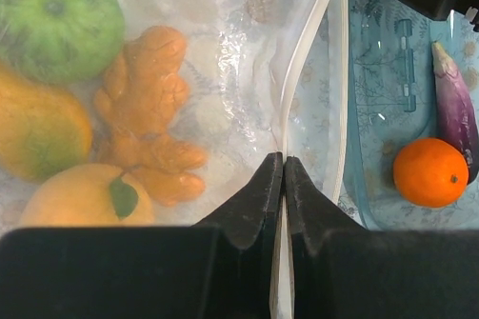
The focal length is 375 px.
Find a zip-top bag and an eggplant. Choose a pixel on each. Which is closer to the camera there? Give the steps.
Zip-top bag: at (227, 31), depth: about 33.5 cm
Eggplant: at (453, 106), depth: about 42.7 cm
Depths: 33.5 < 42.7
Closer to the camera: zip-top bag
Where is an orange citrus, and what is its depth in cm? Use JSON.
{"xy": [79, 197], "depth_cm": 22.1}
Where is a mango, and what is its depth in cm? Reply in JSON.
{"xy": [32, 125], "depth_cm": 22.9}
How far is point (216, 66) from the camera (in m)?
0.33
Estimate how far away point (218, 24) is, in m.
0.33
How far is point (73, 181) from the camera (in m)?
0.23
